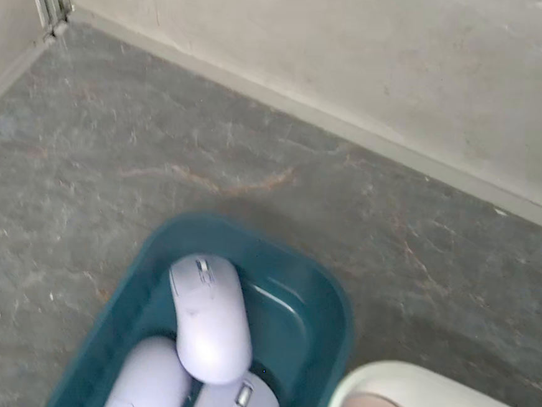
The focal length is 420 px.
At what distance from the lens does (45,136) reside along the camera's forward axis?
43.2 cm

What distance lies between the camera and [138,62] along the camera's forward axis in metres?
0.504

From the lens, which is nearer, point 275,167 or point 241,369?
point 241,369

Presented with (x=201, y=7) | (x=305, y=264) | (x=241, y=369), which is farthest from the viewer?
(x=201, y=7)

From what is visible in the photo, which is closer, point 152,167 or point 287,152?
point 152,167

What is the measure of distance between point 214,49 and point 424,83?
8.56 inches

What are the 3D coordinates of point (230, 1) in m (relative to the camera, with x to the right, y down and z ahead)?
(-0.047, -0.196, 0.473)

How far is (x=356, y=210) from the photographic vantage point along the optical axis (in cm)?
45.1

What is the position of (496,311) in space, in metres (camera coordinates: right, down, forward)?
(0.176, 0.087, 0.426)

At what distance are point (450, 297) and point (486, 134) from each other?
0.465 feet

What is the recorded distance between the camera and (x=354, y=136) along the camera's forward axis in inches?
19.66

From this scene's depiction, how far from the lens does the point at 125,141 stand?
445mm

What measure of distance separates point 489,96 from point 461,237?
112 millimetres

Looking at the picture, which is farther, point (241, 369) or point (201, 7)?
point (201, 7)

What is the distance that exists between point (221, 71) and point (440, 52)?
0.209 metres

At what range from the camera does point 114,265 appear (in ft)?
1.226

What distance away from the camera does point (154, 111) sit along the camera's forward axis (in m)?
0.472

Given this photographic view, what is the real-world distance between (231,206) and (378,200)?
0.455 feet

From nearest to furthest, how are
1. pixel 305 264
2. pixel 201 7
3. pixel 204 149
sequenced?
1. pixel 305 264
2. pixel 204 149
3. pixel 201 7

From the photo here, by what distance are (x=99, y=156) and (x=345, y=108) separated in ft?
0.868

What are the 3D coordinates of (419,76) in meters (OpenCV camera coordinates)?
(0.120, -0.102, 0.453)

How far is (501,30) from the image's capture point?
0.406 metres

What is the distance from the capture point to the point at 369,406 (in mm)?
333
